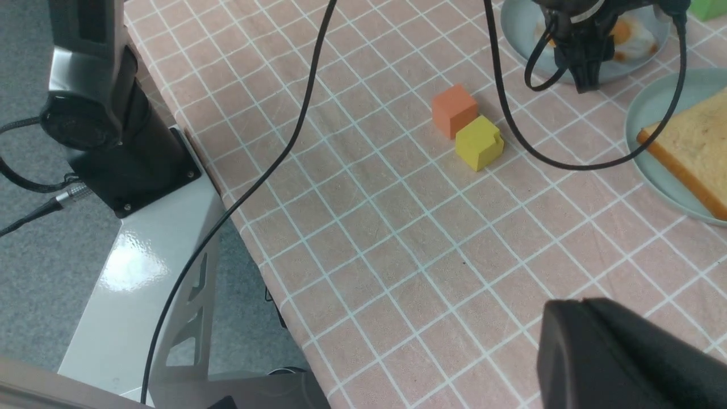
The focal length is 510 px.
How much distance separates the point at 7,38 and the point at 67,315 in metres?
1.215

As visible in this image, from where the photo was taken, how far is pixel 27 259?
1.460 metres

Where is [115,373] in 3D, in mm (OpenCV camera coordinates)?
(-243, 150, 484)

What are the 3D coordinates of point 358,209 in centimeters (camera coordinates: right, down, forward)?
(-1.7, -0.5, 53.8)

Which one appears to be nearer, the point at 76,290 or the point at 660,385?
the point at 660,385

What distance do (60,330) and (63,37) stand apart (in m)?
1.186

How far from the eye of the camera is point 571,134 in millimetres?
550

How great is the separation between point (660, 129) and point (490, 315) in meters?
0.245

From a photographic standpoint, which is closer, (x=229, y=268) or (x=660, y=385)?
(x=660, y=385)

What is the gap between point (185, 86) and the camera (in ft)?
2.160

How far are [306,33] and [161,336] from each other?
1.361 ft

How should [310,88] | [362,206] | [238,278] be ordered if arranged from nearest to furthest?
[362,206] < [310,88] < [238,278]

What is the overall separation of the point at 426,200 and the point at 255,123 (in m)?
0.231

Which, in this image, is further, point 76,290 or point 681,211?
point 76,290

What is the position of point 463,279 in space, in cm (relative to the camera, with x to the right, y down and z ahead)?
(8.4, 6.2, 48.6)

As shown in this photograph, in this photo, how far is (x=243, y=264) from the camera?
1.375 meters

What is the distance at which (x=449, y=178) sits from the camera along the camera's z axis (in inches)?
21.36

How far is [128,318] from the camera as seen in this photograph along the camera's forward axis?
0.509 metres

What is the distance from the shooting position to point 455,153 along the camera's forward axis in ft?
1.828

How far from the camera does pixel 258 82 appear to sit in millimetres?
646

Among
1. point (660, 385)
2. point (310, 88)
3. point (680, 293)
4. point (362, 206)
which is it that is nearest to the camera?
point (660, 385)

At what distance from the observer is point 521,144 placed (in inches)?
21.74

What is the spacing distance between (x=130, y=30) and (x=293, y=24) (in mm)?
235
